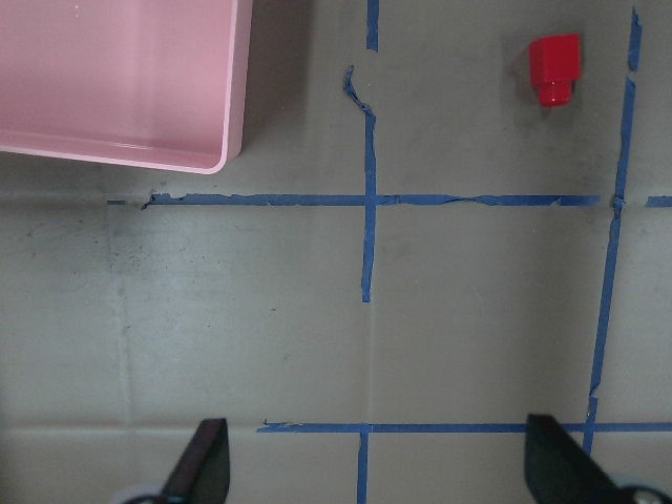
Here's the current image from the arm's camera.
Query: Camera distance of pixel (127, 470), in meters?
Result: about 0.52 meters
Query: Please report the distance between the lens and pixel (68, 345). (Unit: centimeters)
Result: about 49 centimeters
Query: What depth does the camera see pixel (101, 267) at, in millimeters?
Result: about 477 millimeters
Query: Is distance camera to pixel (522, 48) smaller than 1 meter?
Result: yes
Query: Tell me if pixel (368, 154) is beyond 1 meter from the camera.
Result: no
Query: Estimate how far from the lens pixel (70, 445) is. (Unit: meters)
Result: about 0.52 meters
